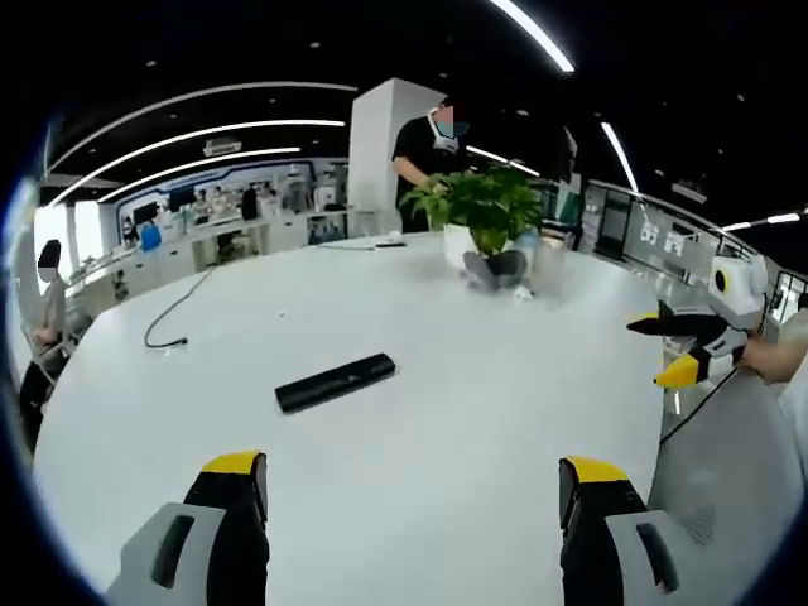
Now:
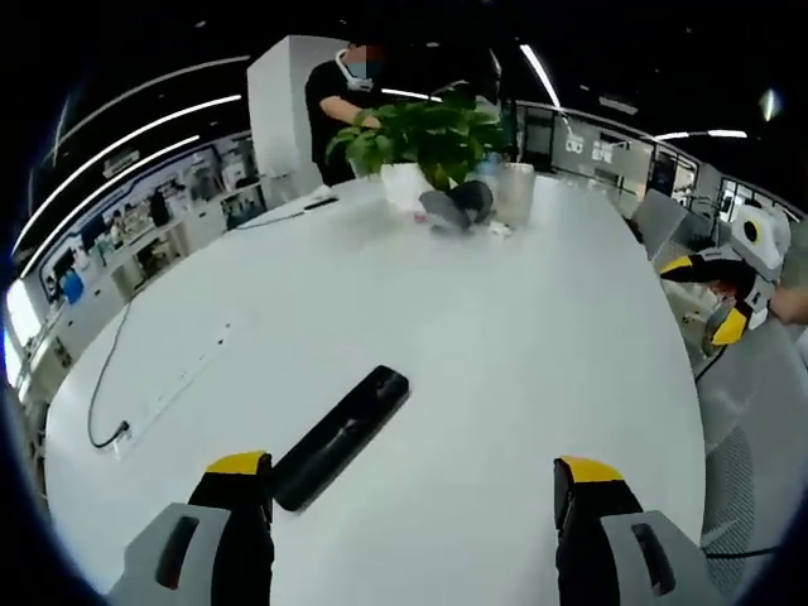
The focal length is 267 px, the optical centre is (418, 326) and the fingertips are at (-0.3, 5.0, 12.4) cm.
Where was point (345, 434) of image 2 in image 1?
[345, 382]
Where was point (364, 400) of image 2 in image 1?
[362, 369]
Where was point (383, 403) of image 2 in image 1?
[373, 375]
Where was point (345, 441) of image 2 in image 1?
[343, 384]
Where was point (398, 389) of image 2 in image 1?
[386, 370]
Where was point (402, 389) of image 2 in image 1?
[389, 370]
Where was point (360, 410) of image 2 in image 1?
[358, 372]
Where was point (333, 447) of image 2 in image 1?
[334, 385]
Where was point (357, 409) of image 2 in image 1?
[356, 371]
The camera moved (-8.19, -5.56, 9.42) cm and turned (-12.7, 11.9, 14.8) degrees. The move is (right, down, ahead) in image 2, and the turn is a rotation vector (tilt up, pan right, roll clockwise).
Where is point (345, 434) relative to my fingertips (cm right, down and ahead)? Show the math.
Match in image 1: (345, 382)
Lens distortion: small
Corrected for the turn = (345, 382) rotated by (12.7, -11.9, -14.8) degrees = (295, 349)
Shift in y = 349 − 434 = -85 px
Pixels from centre = 349 − 326 = 23 px
Depth = (focal length × move down − pixels from centre × move ahead) / shift = (267 × (-5.56) − 23 × 9.42) / (-85) = (-1484.52 − 216.66) / (-85) = -1701.18 / (-85) = 20.0 cm
Right of the camera ≈ -6.0 cm
Down from the camera ≈ 8.8 cm
Offset = (right, down, depth) − fingertips = (-6.0, 8.8, 20.0) − (-0.3, 5.0, 12.4) = (-5.7, 3.8, 7.6) cm
If I closed now, would that point be between the fingertips? no
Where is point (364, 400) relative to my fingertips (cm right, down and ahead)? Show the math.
Match in image 1: (362, 369)
Lens distortion: small
Corrected for the turn = (362, 369) rotated by (12.7, -11.9, -14.8) degrees = (309, 332)
Shift in y = 332 − 400 = -68 px
Pixels from centre = 332 − 326 = 6 px
Depth = (focal length × move down − pixels from centre × move ahead) / shift = (267 × (-5.56) − 6 × 9.42) / (-68) = (-1484.52 − 56.52) / (-68) = -1541.04 / (-68) = 22.7 cm
Right of the camera ≈ -4.8 cm
Down from the camera ≈ 6.5 cm
Offset = (right, down, depth) − fingertips = (-4.8, 6.5, 22.7) − (-0.3, 5.0, 12.4) = (-4.5, 1.5, 10.3) cm
If I closed now, would that point be between the fingertips? no
